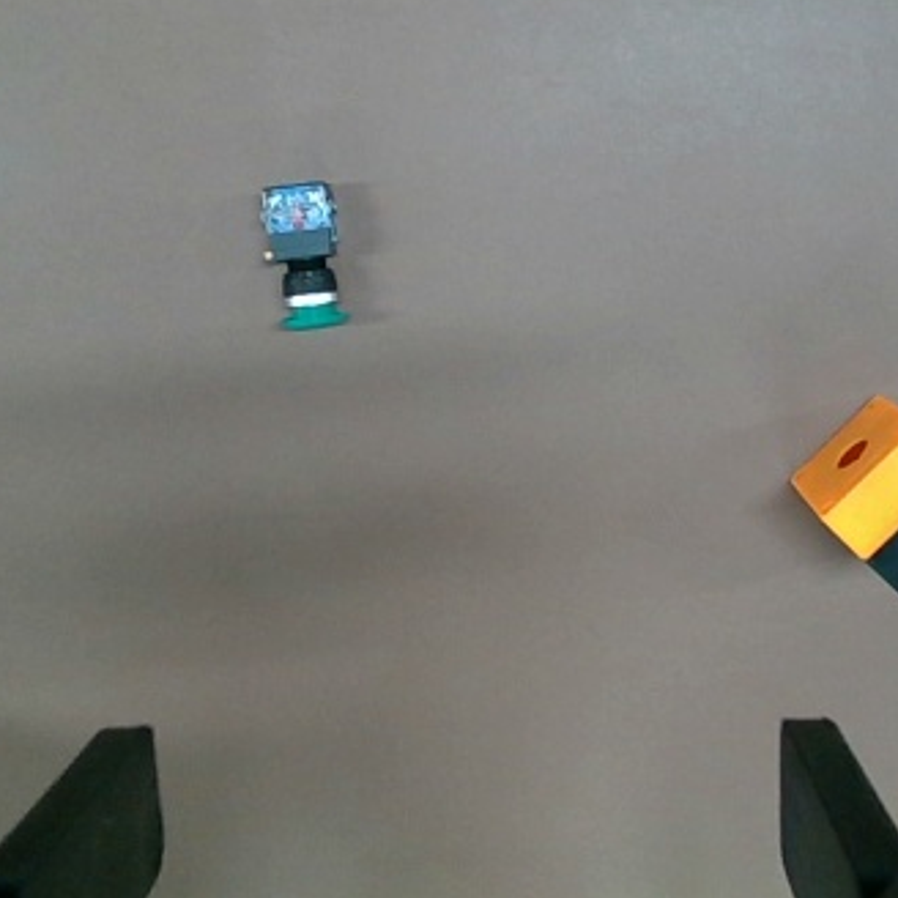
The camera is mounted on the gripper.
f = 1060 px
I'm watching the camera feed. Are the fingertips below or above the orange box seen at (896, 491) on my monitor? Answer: below
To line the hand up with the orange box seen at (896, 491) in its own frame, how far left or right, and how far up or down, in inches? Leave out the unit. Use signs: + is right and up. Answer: (7.8, -2.1)
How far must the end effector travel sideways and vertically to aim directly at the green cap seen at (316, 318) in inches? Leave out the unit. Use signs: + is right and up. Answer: (-4.3, 1.2)
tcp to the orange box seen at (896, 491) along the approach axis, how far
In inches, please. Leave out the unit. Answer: 14.8
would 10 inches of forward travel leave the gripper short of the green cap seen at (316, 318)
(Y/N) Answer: Y
